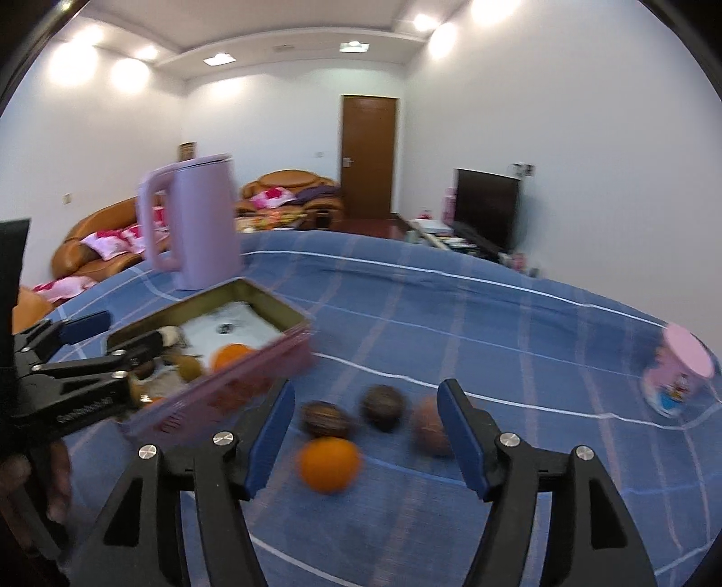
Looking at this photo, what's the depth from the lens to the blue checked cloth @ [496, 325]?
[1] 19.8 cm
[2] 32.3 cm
2

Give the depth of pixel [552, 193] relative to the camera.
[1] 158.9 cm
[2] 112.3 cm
2

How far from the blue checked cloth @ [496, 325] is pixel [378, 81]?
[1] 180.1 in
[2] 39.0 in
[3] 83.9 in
1

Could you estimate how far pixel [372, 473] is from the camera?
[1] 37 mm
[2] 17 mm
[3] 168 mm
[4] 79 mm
3

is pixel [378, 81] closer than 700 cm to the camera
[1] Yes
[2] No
1

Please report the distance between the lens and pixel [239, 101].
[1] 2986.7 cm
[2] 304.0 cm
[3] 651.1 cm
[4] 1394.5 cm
2

